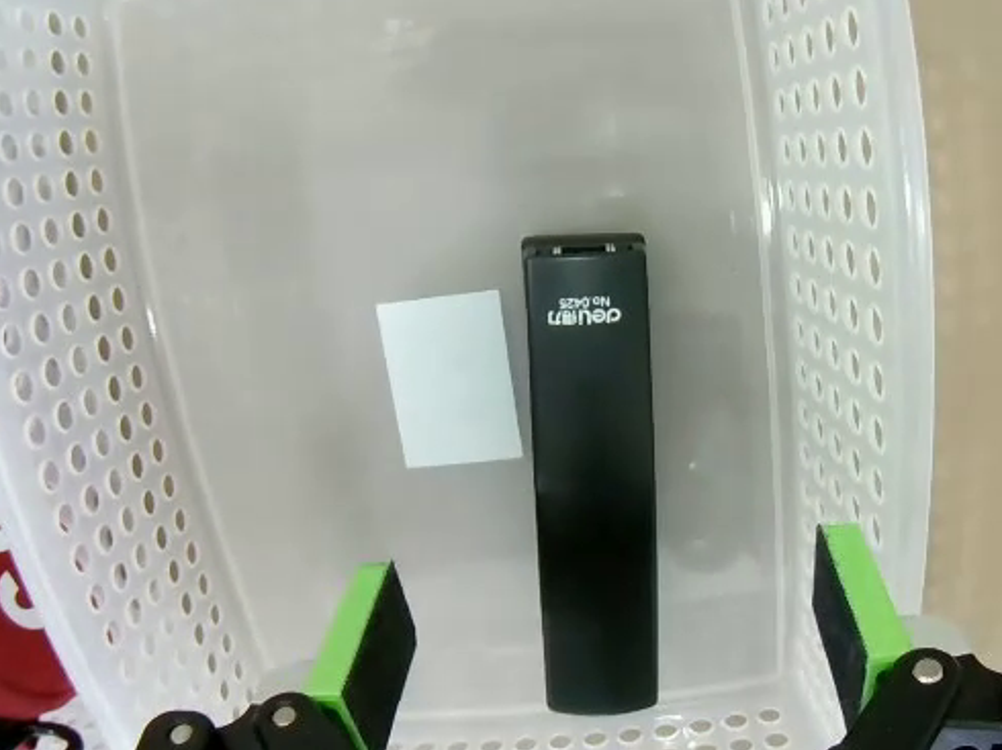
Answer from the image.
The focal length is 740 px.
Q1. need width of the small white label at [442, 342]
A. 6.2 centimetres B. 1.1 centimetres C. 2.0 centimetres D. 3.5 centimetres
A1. D

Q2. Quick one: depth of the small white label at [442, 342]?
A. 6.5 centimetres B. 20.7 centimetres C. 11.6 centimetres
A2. B

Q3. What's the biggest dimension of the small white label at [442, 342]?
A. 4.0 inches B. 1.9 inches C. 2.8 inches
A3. B

